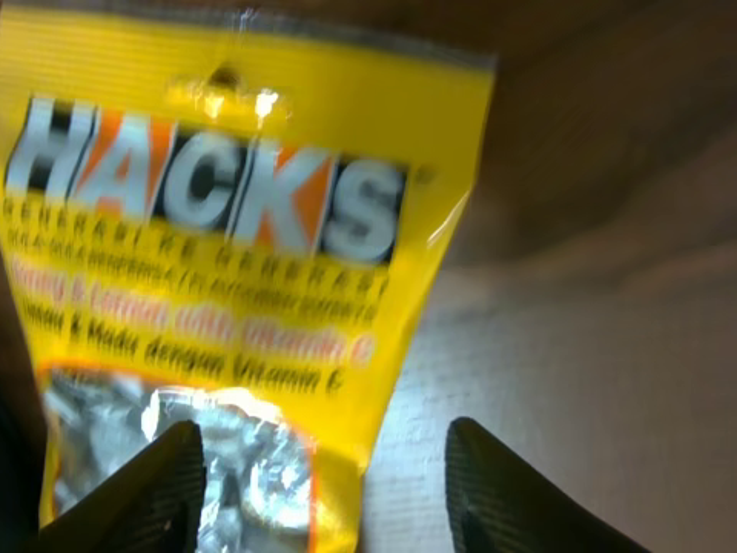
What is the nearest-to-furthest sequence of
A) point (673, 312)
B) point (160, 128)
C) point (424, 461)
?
point (160, 128), point (673, 312), point (424, 461)

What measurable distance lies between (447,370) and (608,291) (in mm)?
41

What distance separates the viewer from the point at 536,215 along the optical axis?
0.112 m

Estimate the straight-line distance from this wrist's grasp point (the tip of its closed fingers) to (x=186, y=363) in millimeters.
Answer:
35

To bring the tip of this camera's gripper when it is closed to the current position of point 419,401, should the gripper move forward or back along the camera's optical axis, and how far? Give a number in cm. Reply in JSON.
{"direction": "forward", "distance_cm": 3.9}

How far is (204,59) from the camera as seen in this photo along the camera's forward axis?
9.5 cm

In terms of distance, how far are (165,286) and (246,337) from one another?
2.0 cm

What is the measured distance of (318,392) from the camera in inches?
4.26

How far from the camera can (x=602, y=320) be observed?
119 mm

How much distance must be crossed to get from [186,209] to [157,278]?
1.6 centimetres

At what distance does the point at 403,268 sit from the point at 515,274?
0.105 ft

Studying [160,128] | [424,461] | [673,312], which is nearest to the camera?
[160,128]

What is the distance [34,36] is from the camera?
3.94 inches

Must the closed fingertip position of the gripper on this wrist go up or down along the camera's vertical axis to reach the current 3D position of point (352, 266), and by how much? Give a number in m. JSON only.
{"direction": "up", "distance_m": 0.036}

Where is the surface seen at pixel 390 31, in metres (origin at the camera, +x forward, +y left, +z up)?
(0.103, -0.004, 0.050)

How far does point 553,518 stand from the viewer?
63mm

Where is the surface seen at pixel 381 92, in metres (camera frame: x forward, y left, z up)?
(0.095, -0.002, 0.035)

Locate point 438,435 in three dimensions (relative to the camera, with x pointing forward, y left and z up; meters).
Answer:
(0.136, -0.018, -0.043)

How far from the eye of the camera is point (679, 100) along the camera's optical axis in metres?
0.101

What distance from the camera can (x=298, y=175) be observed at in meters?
0.095

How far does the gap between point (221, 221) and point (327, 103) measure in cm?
3.1

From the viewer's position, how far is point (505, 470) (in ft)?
0.243

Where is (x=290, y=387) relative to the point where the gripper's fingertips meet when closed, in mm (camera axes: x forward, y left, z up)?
(13, 7, 10)

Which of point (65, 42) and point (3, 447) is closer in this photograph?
point (65, 42)

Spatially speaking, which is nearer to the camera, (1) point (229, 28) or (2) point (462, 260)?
(1) point (229, 28)

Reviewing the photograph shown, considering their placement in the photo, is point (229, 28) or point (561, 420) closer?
point (229, 28)

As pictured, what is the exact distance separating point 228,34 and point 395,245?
53mm
